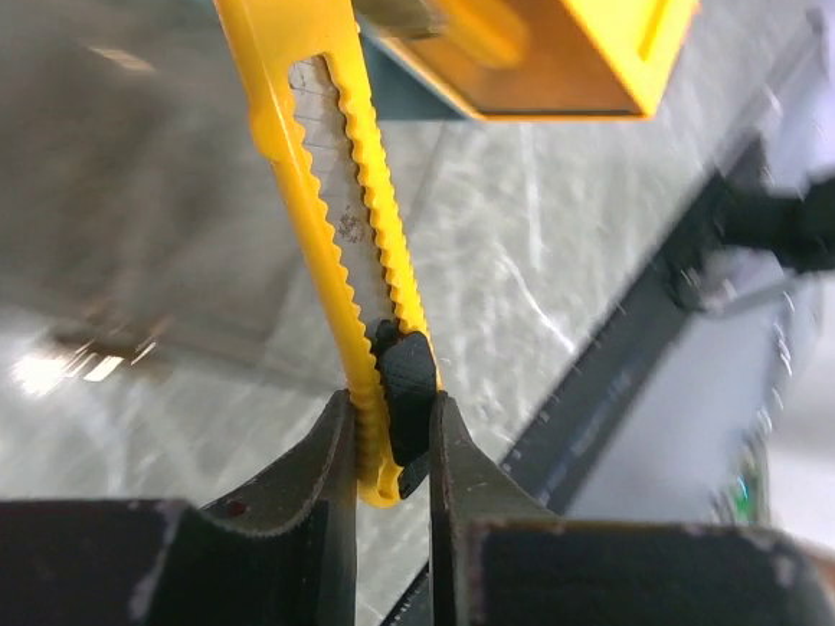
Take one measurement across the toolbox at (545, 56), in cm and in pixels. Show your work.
True span ≈ 8.9 cm
Edges: (390, 56), (678, 56)
Apparent span = 678 − 390 = 288 px
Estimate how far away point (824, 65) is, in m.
0.67
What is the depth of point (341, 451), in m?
0.10
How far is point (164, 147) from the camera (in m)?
0.21
